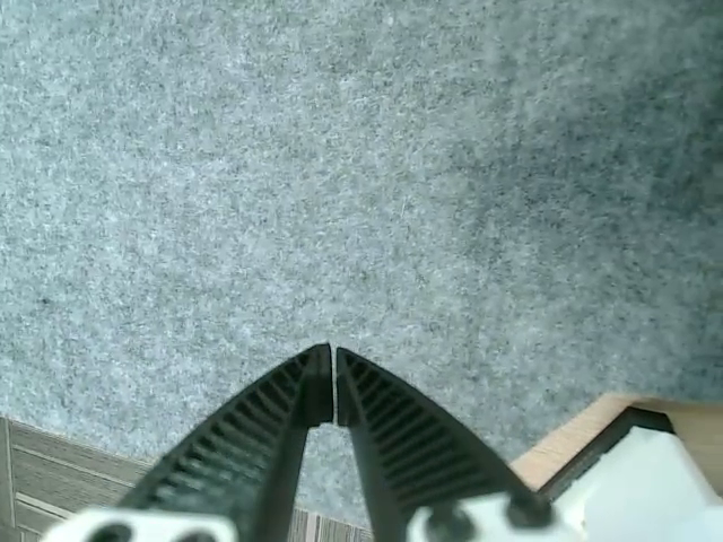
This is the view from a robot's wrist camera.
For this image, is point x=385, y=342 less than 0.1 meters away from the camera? Nope
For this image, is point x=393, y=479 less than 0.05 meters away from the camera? Nope
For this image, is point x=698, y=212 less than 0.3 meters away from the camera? Yep
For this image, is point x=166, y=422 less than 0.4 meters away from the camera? Yep
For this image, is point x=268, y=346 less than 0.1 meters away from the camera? Nope
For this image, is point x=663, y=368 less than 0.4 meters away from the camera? Yep
